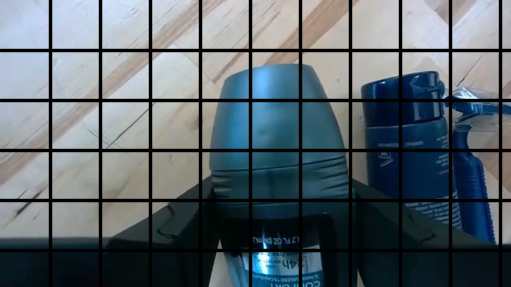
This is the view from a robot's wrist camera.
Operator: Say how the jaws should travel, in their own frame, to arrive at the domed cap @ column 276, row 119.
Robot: Left by 0.004 m / up by 0.036 m / back by 0.022 m
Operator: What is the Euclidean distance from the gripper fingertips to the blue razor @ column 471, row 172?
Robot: 0.086 m
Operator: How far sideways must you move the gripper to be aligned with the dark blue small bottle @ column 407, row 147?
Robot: Right by 0.044 m
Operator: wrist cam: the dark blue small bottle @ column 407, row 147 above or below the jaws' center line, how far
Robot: Up by 0.023 m
